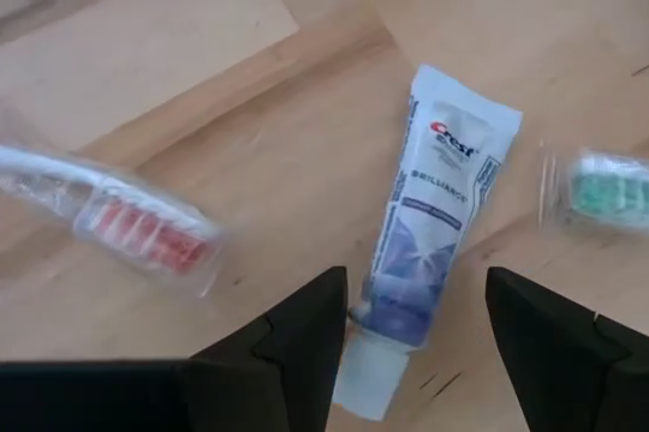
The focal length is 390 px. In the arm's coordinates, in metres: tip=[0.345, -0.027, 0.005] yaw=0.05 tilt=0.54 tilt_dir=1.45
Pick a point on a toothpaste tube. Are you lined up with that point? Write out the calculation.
Toothpaste tube: at (424, 197)
Spot straight below the gripper: (420, 287)
Gap right in the image ≈ 0.001 m
Gap up in the image ≈ 0.024 m
Image right, in the arm's axes = (cos(yaw), sin(yaw)) = (cos(0.05), sin(0.05)) = (0.999, 0.050)
Image up, in the arm's axes = (-sin(yaw), cos(yaw)) = (-0.050, 0.999)
Move = gap right · image right + gap up · image up = 0.001 · (0.999, 0.050) + 0.024 · (-0.050, 0.999) = (0.000, 0.024) m
New position = tip + move = (0.345, -0.027) + (0.000, 0.024) = (0.345, -0.003) m
Length of the move = √(0.000² + 0.024²) = 0.024 m
Lined up (within 0.02 m)? 0.024 ≥ 0.02, so no
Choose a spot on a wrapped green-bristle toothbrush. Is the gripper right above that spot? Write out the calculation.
Wrapped green-bristle toothbrush: at (641, 197)
Spot straight below the gripper: (420, 287)
Gap right in the image ≈ 0.066 m
Gap up in the image ≈ 0.026 m
Image right, in the arm's axes = (cos(yaw), sin(yaw)) = (cos(0.05), sin(0.05)) = (0.999, 0.050)
Image up, in the arm's axes = (-sin(yaw), cos(yaw)) = (-0.050, 0.999)
Move = gap right · image right + gap up · image up = 0.066 · (0.999, 0.050) + 0.026 · (-0.050, 0.999) = (0.065, 0.029) m
New position = tip + move = (0.345, -0.027) + (0.065, 0.029) = (0.410, 0.002) m
Length of the move = √(0.065² + 0.029²) = 0.071 m
Lined up (within 0.02 m)? 0.071 ≥ 0.02, so no
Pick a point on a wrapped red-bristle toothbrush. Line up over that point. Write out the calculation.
Wrapped red-bristle toothbrush: at (123, 222)
Spot straight below the gripper: (420, 287)
Gap right in the image ≈ -0.082 m
Gap up in the image ≈ 0.017 m
Image right, in the arm's axes = (cos(yaw), sin(yaw)) = (cos(0.05), sin(0.05)) = (0.999, 0.050)
Image up, in the arm's axes = (-sin(yaw), cos(yaw)) = (-0.050, 0.999)
Move = gap right · image right + gap up · image up = -0.082 · (0.999, 0.050) + 0.017 · (-0.050, 0.999) = (-0.083, 0.013) m
New position = tip + move = (0.345, -0.027) + (-0.083, 0.013) = (0.262, -0.014) m
Length of the move = √((-0.083)² + 0.013²) = 0.084 m
Lined up before moving (within 0.02 m)? 0.084 ≥ 0.02, so no
